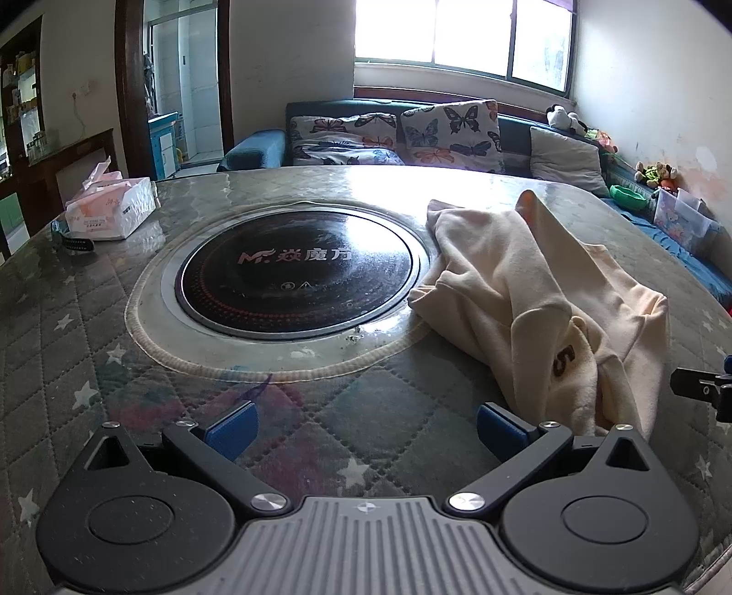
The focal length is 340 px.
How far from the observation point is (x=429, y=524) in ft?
0.183

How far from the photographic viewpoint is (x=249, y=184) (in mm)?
494

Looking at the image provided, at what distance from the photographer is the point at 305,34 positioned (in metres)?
1.455

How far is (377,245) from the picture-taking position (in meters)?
0.343

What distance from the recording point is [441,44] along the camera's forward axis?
2.052 metres

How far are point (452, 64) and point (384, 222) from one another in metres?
2.793

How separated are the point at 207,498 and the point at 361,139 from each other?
193.6 centimetres

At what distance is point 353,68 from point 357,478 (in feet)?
7.250

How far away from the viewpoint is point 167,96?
2.876 meters

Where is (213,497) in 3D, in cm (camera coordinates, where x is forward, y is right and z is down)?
(5.9, -3.2, 3.6)

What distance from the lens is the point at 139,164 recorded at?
6.144 feet

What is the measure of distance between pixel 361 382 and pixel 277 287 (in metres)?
0.125

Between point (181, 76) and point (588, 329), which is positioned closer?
point (588, 329)

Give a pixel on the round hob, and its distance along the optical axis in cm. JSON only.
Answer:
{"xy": [298, 270], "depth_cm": 30.2}

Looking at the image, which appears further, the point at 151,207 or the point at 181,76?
the point at 181,76

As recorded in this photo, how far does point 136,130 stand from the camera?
1701mm

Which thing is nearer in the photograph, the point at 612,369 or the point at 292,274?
the point at 612,369

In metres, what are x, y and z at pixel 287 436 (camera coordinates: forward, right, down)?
(0.171, -0.043, 0.061)
